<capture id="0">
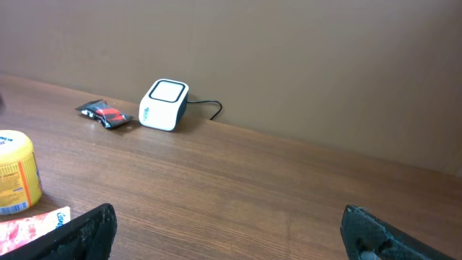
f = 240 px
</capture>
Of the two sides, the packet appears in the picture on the left.
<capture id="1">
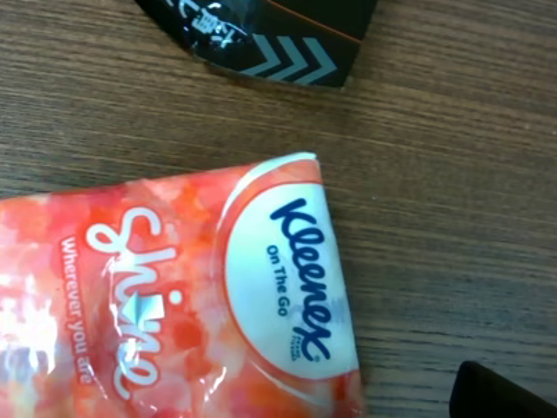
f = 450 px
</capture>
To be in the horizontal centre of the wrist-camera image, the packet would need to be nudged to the right.
